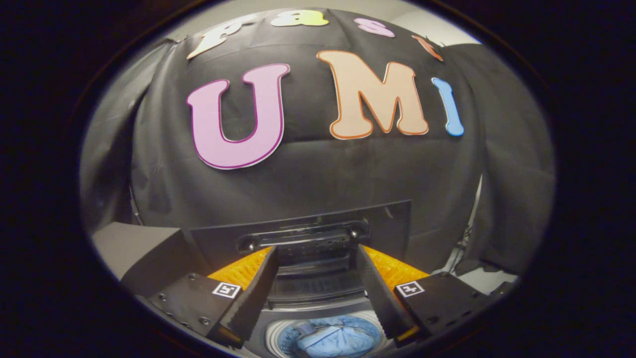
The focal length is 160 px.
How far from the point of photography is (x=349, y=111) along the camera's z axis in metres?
0.351

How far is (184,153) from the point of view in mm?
324

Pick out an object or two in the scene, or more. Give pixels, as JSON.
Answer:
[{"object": "dark top-loading washing machine", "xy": [318, 298]}, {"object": "upright dark lid", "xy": [303, 238]}]

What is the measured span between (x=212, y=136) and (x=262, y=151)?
0.495 ft

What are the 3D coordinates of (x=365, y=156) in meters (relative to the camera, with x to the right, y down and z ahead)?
(0.108, -0.083, 0.387)

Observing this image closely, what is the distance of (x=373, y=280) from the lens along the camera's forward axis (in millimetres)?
89

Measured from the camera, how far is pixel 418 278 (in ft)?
0.241

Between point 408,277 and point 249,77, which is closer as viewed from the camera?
point 408,277

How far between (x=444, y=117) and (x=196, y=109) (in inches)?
30.71

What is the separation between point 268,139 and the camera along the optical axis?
348mm

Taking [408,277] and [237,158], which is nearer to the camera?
[408,277]

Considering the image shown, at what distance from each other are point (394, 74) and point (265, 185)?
0.516 m

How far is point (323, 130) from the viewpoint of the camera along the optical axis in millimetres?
361

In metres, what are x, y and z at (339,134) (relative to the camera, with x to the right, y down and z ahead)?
(0.040, -0.137, 0.365)

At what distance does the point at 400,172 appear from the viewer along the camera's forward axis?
1.343 ft

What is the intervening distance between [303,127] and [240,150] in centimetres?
16.3

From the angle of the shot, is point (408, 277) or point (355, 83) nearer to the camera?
point (408, 277)

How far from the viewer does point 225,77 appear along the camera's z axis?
0.292m
